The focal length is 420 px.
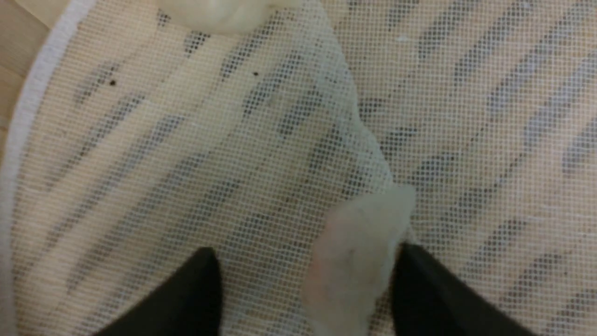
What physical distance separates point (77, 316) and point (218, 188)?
0.172 feet

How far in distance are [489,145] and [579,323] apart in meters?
0.052

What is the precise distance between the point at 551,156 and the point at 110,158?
12.6 cm

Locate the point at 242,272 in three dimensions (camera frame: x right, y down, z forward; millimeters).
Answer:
(-16, 28, 118)

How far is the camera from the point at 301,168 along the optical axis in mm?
122

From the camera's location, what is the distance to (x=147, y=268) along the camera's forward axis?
119 mm

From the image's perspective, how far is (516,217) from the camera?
11.7 centimetres

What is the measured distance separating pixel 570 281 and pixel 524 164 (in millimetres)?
33

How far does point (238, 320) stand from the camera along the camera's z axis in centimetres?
11.6

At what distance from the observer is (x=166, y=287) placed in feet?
0.302

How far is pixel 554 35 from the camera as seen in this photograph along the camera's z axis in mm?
125

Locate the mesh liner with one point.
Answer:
[187, 154]

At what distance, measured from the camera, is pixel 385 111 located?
0.123m

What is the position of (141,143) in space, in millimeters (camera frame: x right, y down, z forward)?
(-47, -9, 125)

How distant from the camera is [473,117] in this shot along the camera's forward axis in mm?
121
